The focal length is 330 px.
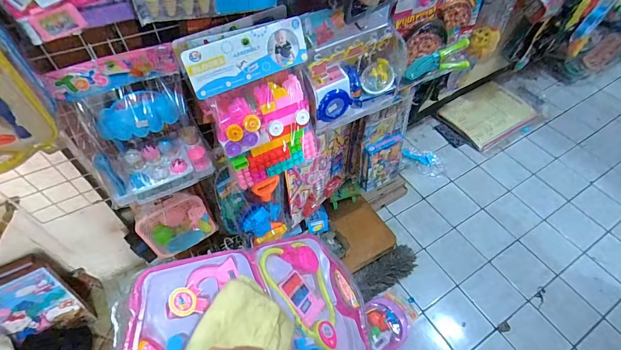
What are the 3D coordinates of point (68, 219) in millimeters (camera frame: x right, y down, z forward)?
(-841, 156, 1151)

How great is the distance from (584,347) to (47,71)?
1.784 metres

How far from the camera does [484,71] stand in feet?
6.838

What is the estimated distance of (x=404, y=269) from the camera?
1.381 m

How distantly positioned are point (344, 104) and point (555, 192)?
5.139 ft

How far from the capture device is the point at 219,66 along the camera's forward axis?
0.556 metres

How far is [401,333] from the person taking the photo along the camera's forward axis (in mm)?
1227

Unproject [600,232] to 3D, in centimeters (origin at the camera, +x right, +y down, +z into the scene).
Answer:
(131.0, 26.0, 149.9)

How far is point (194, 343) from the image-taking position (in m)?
0.346

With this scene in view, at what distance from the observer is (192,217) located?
951mm

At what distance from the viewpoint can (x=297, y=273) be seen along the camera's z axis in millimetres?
523

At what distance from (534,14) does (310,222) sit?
1503 millimetres

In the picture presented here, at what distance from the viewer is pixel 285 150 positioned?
2.205ft

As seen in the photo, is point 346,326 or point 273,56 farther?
point 273,56

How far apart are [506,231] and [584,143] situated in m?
1.011

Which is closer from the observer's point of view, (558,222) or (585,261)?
(585,261)

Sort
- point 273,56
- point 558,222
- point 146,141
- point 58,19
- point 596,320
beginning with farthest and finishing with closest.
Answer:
point 558,222 > point 596,320 > point 146,141 > point 273,56 > point 58,19

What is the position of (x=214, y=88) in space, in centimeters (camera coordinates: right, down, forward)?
(-16.4, -14.8, 56.8)

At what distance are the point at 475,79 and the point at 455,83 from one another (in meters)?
0.336

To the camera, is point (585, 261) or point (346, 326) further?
point (585, 261)

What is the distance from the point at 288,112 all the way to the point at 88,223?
3.244 feet

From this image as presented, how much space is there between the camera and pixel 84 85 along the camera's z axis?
23.16 inches

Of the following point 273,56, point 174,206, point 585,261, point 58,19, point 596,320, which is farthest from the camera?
point 585,261
